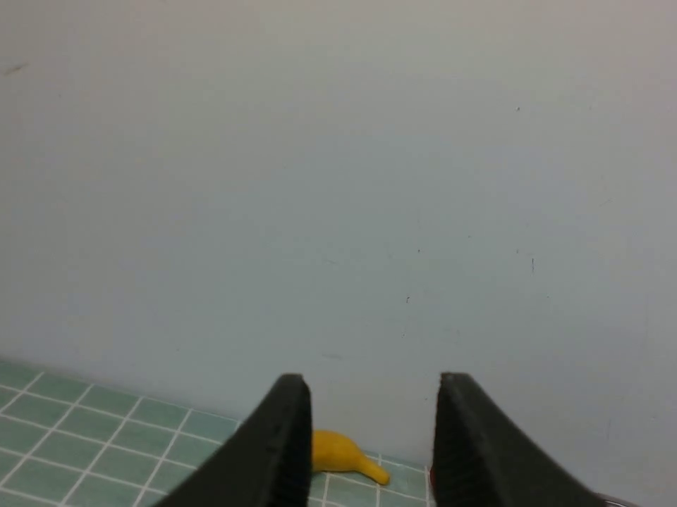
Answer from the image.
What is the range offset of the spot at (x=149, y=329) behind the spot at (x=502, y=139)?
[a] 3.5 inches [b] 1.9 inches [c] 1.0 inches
[a]
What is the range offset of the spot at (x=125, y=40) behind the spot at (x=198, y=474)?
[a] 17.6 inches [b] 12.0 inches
[a]
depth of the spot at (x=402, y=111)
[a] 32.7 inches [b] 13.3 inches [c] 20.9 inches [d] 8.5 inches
[c]
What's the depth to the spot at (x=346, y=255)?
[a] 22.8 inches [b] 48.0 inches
[a]
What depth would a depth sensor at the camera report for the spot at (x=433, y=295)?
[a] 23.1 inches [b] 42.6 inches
[a]
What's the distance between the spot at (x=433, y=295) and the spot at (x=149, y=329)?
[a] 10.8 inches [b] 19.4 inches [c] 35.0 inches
[a]
